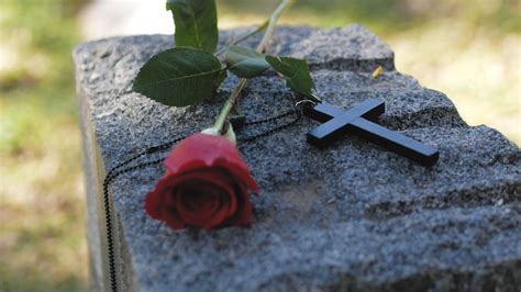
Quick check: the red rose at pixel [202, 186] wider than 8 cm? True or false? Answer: false
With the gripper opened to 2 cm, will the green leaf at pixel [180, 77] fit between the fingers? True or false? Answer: false
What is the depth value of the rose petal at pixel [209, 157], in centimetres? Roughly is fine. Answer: 56 cm
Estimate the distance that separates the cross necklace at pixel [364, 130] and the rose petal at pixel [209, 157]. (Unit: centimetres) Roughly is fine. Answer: 12 cm
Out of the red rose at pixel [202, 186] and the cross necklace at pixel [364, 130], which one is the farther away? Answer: the cross necklace
